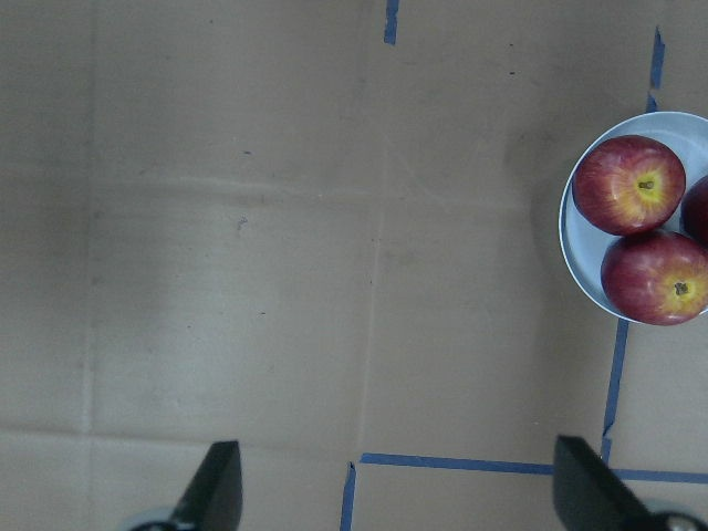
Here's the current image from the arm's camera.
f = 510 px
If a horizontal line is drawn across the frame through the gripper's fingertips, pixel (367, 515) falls below it.
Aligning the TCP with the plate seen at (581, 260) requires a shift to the right.
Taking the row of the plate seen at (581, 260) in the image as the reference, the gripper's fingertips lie below it.
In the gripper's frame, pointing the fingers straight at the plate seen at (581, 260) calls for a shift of 187 mm to the right and 29 mm up.
